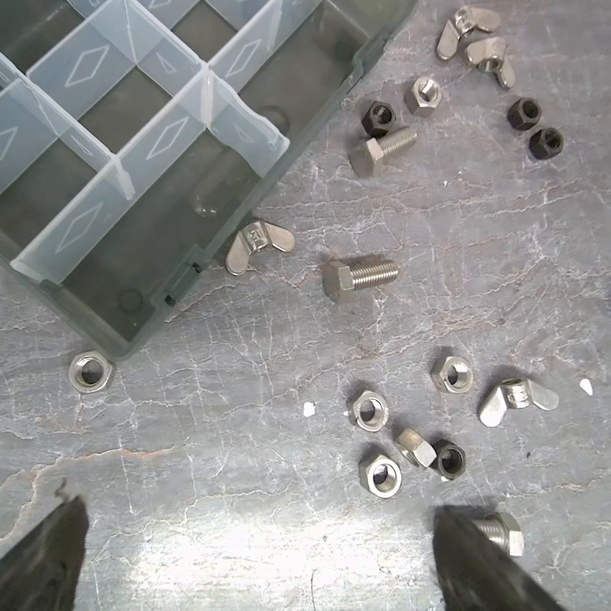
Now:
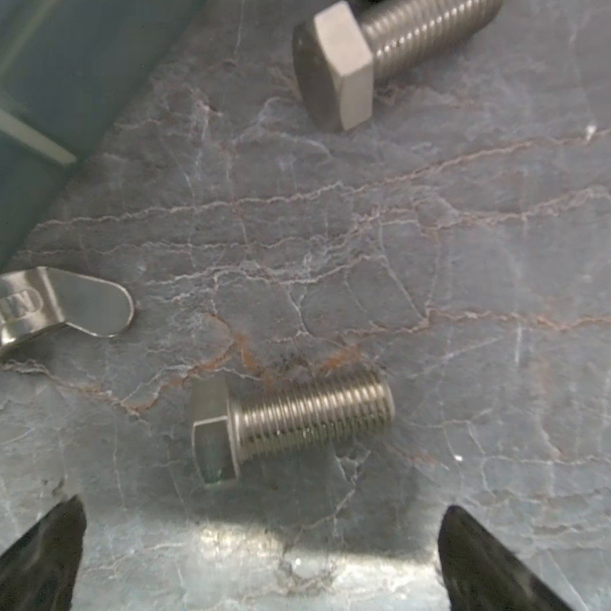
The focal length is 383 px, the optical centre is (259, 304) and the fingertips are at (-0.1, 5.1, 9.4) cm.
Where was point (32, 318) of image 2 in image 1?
[263, 239]
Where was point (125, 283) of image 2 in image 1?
[291, 231]
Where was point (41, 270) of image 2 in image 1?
[264, 222]
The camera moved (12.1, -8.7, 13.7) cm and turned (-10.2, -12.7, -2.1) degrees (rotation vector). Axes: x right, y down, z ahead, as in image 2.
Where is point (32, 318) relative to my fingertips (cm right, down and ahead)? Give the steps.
In image 1: (263, 239)
Lens distortion: small
Corrected for the turn = (263, 239) rotated by (10.2, 12.7, 2.1) degrees = (356, 164)
Disparity in x = 356 - 32 = 324 px
Pixels from centre = 356 - 259 = 97 px
Depth = (focal length * move right - pixels from centre * move ahead) / disparity = (383 * 12.1 - 97 * 13.7) / 324 = (4634.3 - 1328.9) / 324 = 3305.4 / 324 = 10.2 cm
Right of the camera = (x - centre x) * depth / focal length = (32 - 259) * 10.2 / 383 = -6.0 cm
Down from the camera = (y - centre y) * depth / focal length = (318 - 304) * 10.2 / 383 = 0.4 cm
Offset = (right, down, depth) - fingertips = (-6.0, 0.4, 10.2) - (-0.1, 5.1, 9.4) = (-5.9, -4.7, 0.8) cm
Would closing now pinch that exact spot? no
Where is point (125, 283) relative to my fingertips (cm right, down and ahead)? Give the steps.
In image 1: (291, 231)
Lens distortion: small
Corrected for the turn = (291, 231) rotated by (10.2, 12.7, 2.1) degrees = (388, 154)
Disparity in x = 388 - 125 = 263 px
Pixels from centre = 388 - 259 = 129 px
Depth = (focal length * move right - pixels from centre * move ahead) / disparity = (383 * 12.1 - 129 * 13.7) / 263 = (4634.3 - 1767.3) / 263 = 2867 / 263 = 10.9 cm
Right of the camera = (x - centre x) * depth / focal length = (125 - 259) * 10.9 / 383 = -3.8 cm
Down from the camera = (y - centre y) * depth / focal length = (283 - 304) * 10.9 / 383 = -0.6 cm
Offset = (right, down, depth) - fingertips = (-3.8, -0.6, 10.9) - (-0.1, 5.1, 9.4) = (-3.7, -5.7, 1.5) cm
Would closing now pinch that exact spot? no
